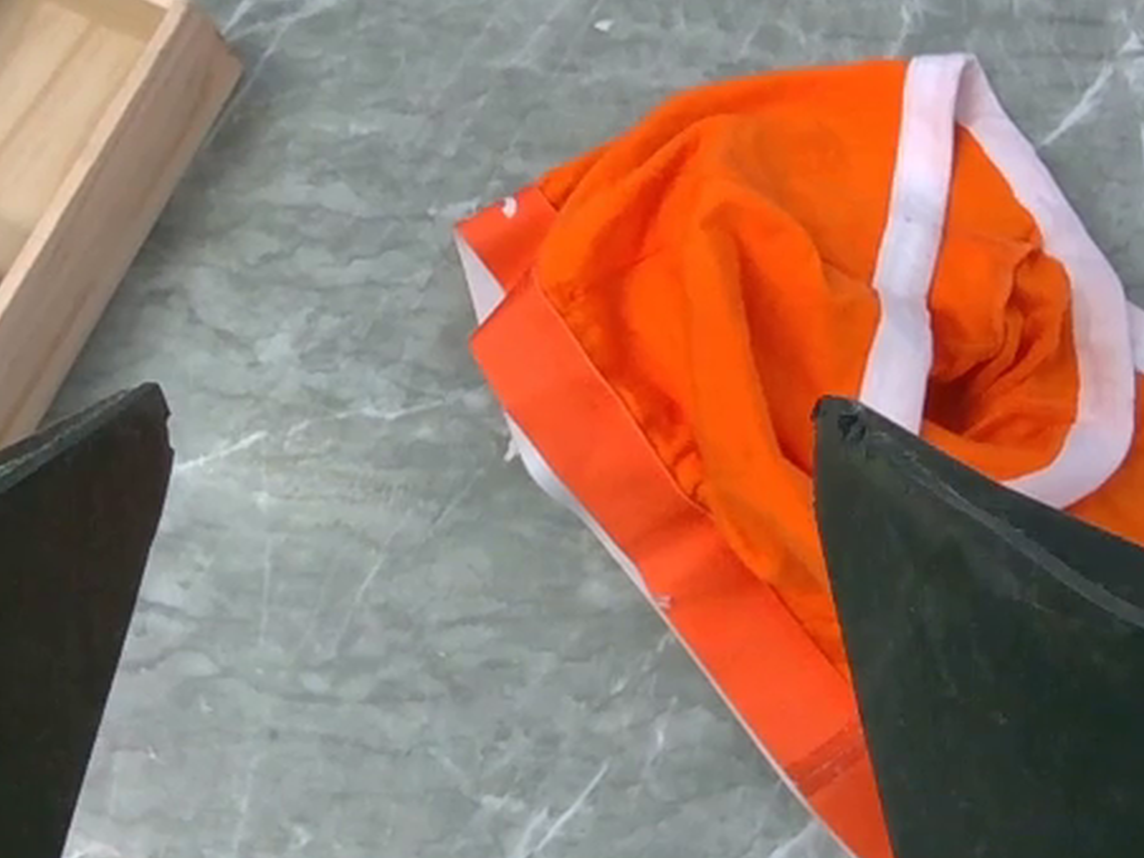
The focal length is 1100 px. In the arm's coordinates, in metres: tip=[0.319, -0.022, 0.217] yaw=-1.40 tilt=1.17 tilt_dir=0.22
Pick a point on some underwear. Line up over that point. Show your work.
Underwear: pixel (813, 244)
Where the gripper would land: (579, 532)
Offset right in the picture ≈ 0.072 m
Offset up in the picture ≈ 0.078 m
Picture right, in the arm's axes = (cos(yaw), sin(yaw)) = (cos(-1.40), sin(-1.40)) = (0.170, -0.985)
Picture up, in the arm's axes = (-sin(yaw), cos(yaw)) = (0.985, 0.170)
Move = offset right × picture right + offset up × picture up = 0.072 × (0.170, -0.985) + 0.078 × (0.985, 0.170) = (0.089, -0.058) m
Goal = tip + move = (0.319, -0.022) + (0.089, -0.058) = (0.408, -0.080) m
Distance to move = √(0.089² + (-0.058)²) = 0.106 m
Lined up before moving (within 0.02 m)? 0.106 ≥ 0.02, so no
